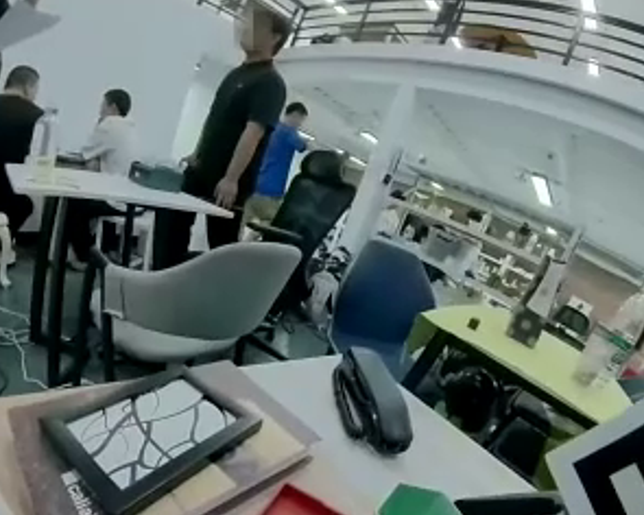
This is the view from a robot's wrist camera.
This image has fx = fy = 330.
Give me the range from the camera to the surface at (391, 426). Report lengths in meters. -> Around 0.326m.
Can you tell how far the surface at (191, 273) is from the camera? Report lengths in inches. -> Around 24.8in.
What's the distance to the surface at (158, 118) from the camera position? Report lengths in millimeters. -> Around 2598mm.
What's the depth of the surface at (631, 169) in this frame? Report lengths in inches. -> Around 100.3in.
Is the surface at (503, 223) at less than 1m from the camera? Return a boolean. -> False
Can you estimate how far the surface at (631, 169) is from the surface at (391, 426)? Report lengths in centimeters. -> Around 381.3cm.
